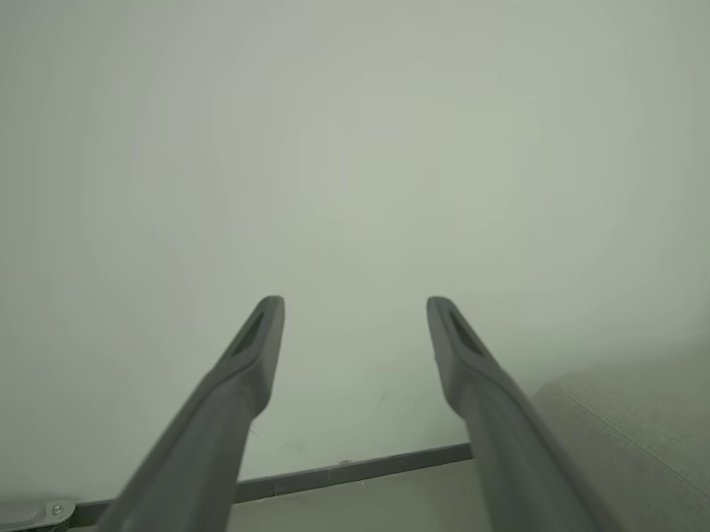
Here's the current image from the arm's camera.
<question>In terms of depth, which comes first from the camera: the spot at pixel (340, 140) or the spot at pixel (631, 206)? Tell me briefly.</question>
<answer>The spot at pixel (340, 140) is nearer the lens.</answer>
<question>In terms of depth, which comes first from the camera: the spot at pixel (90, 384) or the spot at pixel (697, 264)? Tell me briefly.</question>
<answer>The spot at pixel (90, 384) is nearer the lens.</answer>
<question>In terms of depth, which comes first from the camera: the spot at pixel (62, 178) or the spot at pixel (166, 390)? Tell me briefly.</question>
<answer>The spot at pixel (62, 178) is nearer the lens.</answer>
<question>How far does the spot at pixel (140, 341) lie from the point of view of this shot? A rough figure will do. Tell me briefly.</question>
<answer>That's 576 millimetres.</answer>
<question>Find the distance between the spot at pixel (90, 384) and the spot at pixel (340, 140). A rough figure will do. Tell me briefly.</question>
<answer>569 millimetres</answer>
